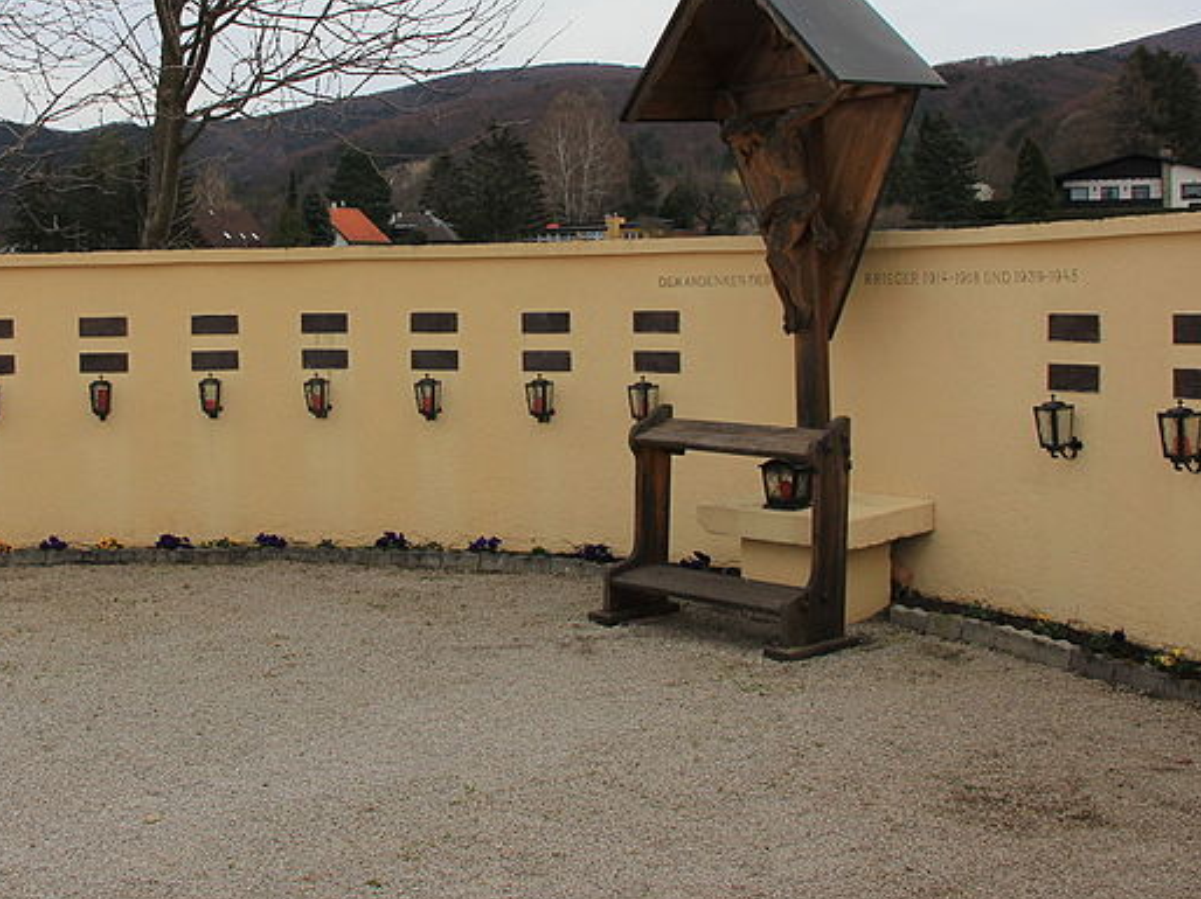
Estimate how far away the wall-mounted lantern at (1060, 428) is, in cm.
655.1
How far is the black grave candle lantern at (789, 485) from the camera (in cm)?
709.0
